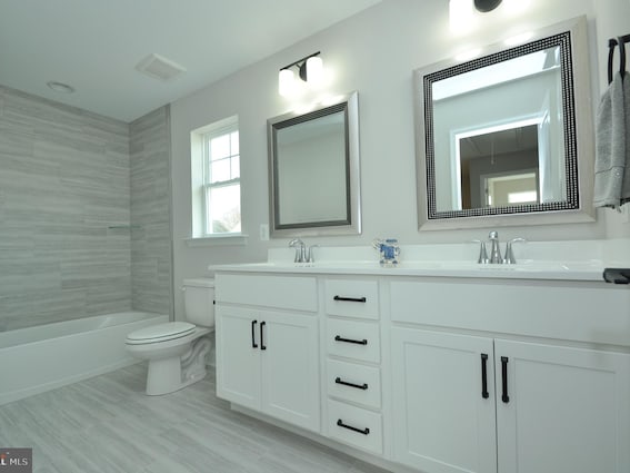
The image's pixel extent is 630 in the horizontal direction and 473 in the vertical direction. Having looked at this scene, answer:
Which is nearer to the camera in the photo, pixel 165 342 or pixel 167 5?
pixel 167 5

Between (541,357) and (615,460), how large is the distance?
12.7 inches

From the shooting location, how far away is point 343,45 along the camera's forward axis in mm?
2042

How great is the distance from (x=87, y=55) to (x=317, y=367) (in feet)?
8.68

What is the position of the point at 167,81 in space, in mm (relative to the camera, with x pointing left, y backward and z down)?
(1242, -2716, -1297)

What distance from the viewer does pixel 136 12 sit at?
75.7 inches

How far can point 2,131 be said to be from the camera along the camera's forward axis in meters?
2.67

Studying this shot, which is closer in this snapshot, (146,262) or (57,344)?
(57,344)

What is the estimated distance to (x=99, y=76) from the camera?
259 centimetres

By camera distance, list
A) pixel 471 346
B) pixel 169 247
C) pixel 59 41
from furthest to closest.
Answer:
pixel 169 247, pixel 59 41, pixel 471 346

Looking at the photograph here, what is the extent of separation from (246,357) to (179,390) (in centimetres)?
91

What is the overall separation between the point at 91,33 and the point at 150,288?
7.26 ft

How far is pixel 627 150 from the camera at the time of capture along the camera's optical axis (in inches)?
34.9

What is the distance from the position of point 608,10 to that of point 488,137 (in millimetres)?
570

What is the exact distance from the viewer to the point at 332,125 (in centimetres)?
208

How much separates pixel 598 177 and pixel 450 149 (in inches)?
30.2

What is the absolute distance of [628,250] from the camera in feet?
3.69

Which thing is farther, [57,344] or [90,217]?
[90,217]

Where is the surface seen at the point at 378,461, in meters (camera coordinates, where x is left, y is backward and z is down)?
(-0.29, -1.51, 1.04)

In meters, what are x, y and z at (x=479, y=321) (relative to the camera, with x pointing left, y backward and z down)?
(-0.59, -1.17, 0.30)

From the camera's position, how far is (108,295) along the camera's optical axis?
3293mm

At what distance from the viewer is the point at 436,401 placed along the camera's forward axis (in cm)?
125

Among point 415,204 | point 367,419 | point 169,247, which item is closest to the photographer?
point 367,419
